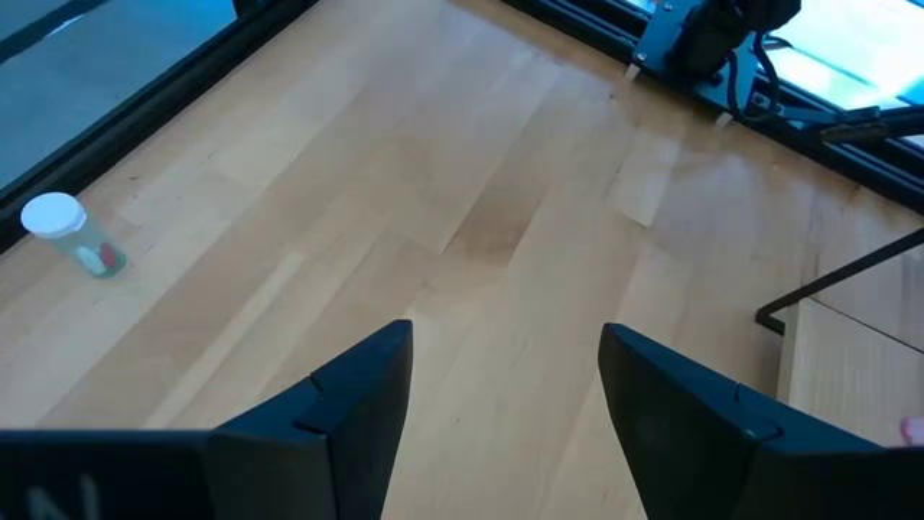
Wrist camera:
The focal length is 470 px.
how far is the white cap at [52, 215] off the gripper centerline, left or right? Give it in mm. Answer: left: 241 mm
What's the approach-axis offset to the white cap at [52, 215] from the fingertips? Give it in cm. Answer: 15 cm
